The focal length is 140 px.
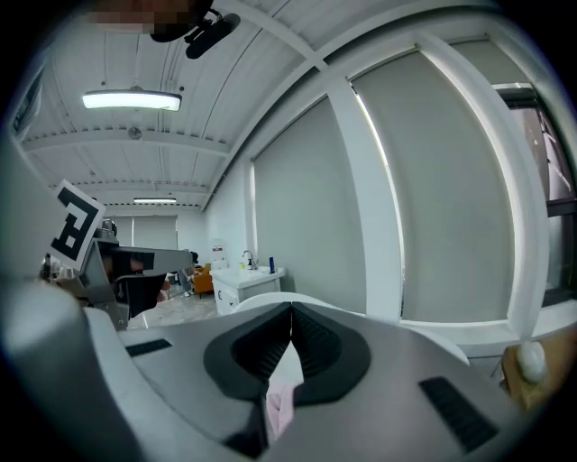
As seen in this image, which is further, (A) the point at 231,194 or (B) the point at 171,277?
(B) the point at 171,277

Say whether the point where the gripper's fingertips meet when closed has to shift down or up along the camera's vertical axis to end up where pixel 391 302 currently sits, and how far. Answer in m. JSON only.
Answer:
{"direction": "down", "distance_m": 0.349}

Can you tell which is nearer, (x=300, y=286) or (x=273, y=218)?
(x=300, y=286)

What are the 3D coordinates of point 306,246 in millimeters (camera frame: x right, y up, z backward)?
(147, -113, -1333)

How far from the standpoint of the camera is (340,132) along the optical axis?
0.995 meters

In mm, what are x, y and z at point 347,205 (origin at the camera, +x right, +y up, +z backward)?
(442, 236, -1010)

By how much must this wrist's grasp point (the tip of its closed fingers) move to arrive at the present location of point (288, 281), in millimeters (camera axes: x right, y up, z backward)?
(-29, -476, -1428)

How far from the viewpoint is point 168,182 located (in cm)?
268.2

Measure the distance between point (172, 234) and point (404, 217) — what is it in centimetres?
585.9

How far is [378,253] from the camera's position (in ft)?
2.419

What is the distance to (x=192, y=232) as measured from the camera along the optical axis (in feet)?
13.948

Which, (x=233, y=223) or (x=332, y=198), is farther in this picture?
(x=233, y=223)

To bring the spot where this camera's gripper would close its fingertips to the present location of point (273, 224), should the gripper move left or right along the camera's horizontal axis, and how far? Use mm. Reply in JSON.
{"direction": "left", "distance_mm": 215}

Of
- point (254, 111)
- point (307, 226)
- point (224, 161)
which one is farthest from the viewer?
point (224, 161)

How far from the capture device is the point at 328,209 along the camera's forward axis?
113.7cm

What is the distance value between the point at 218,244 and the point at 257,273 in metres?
1.636

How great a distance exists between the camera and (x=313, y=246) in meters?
1.266

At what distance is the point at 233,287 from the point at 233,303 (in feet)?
0.609

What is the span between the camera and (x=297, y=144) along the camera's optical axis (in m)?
1.372

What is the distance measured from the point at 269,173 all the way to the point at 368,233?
5.020ft

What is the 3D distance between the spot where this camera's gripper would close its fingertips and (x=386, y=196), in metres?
0.865

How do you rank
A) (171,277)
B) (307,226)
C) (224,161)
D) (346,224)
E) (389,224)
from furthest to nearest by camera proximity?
(171,277), (224,161), (307,226), (346,224), (389,224)

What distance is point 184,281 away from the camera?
2.806m

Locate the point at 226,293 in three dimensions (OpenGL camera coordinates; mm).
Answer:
(-653, -591, -1249)

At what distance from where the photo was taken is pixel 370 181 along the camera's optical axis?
757 millimetres

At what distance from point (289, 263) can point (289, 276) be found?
158mm

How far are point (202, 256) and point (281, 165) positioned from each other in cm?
450.1
